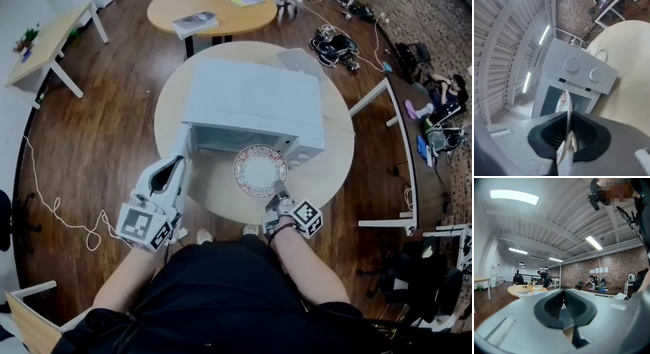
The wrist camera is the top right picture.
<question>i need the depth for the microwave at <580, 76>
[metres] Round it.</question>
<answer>0.18</answer>
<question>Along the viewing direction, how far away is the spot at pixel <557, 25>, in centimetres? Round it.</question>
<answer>340</answer>
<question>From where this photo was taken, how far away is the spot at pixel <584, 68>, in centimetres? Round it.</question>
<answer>17</answer>
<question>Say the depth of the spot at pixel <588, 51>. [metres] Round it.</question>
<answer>0.55</answer>
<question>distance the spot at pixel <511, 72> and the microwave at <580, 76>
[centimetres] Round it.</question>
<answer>333</answer>
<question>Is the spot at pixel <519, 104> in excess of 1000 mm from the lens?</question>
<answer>yes</answer>
